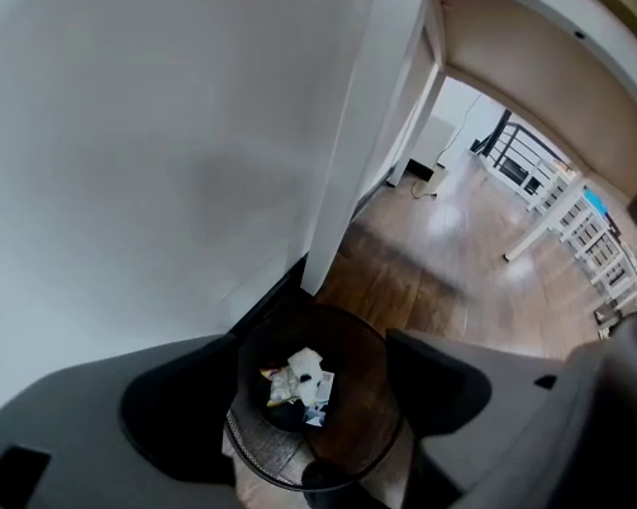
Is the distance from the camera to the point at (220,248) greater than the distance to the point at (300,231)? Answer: No.
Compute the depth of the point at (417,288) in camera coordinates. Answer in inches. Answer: 26.5
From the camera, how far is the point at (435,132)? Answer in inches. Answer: 45.1
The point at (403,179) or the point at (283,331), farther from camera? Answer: point at (403,179)
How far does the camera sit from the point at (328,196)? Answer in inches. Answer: 12.3
